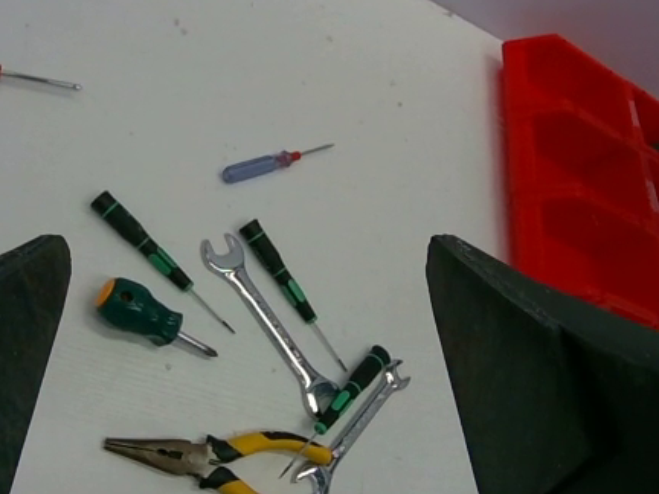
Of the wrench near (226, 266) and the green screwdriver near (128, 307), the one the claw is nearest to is the green screwdriver.
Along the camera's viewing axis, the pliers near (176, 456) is 394 mm out.
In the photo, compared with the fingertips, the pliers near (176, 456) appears lower.
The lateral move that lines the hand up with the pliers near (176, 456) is 56 mm left.
